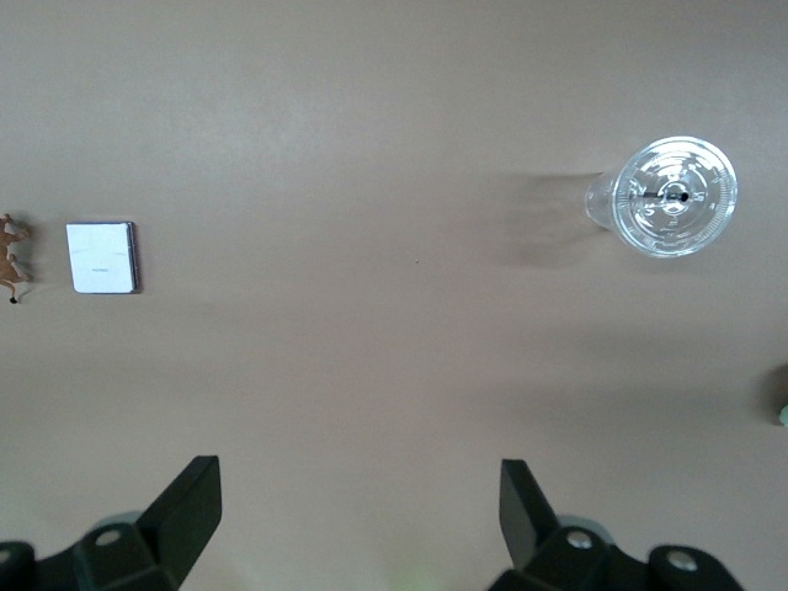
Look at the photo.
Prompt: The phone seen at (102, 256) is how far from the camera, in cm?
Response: 56.9 cm from the camera.

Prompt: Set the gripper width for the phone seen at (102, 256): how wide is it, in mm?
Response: Around 81 mm, I'd say.

